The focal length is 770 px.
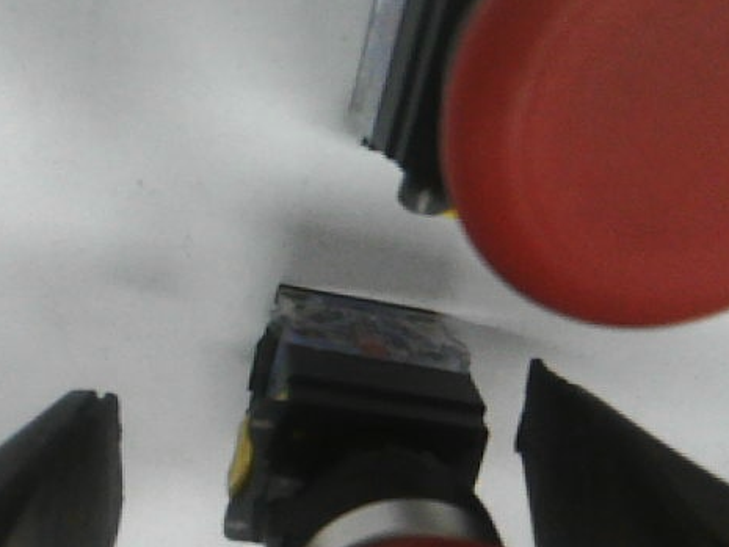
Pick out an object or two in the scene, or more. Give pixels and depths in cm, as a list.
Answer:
- white worktop [54, 157]: 13.2 cm
- red button [366, 470]: 10.0 cm

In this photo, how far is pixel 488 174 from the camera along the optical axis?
6.4 centimetres

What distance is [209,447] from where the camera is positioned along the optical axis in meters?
0.158

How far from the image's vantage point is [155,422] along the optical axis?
6.04 inches

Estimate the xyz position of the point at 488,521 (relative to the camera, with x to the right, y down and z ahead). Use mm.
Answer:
(16, 32, 101)

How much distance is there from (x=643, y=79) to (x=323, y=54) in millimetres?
80

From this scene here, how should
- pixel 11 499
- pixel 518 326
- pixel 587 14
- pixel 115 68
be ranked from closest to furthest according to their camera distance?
pixel 587 14 → pixel 11 499 → pixel 115 68 → pixel 518 326

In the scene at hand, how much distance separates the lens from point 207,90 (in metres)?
0.132

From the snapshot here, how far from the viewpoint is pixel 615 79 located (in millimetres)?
62

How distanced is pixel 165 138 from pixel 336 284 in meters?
0.042

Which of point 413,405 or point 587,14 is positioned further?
point 413,405

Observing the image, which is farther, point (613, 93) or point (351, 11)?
point (351, 11)

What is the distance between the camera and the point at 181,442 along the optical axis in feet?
0.512

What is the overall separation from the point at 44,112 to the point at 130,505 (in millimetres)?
82

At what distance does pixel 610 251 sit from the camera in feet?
0.221

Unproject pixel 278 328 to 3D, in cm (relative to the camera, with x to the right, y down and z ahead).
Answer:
(-1.5, 0.9, 13.2)

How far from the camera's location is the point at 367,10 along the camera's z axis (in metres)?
0.131

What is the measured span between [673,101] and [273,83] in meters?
0.083
